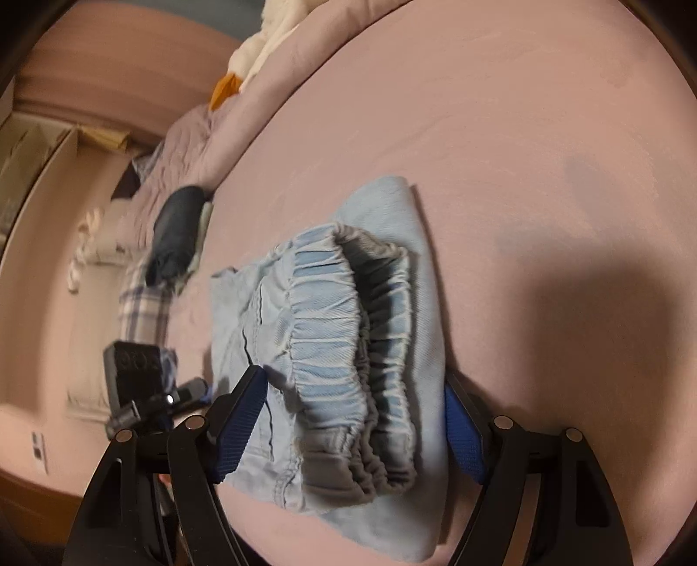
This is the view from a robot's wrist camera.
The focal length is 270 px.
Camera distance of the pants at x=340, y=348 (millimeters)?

It's about 91 millimeters away.

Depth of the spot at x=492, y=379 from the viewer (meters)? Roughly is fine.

Roughly 0.09 meters from the viewpoint.

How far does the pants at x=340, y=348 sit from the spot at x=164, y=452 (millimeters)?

Somewhere around 70 millimeters.

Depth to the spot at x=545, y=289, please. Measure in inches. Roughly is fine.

The camera is 3 inches from the spot at x=545, y=289.

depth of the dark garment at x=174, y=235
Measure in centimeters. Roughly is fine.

The depth is 48 centimeters.

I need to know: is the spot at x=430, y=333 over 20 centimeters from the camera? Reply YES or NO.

NO

